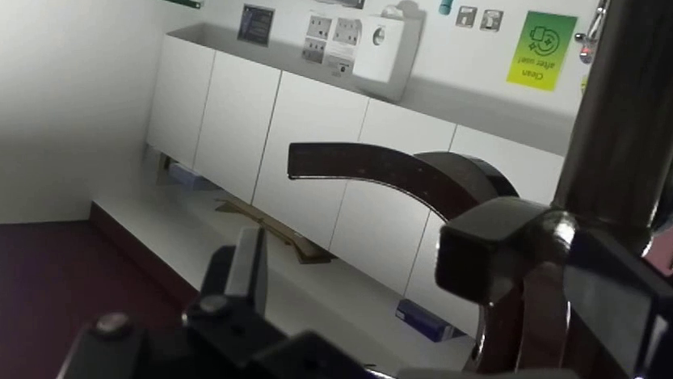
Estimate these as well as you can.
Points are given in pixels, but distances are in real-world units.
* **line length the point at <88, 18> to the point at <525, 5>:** 2.37 metres
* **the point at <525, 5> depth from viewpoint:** 2.25 metres
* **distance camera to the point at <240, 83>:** 2.98 metres
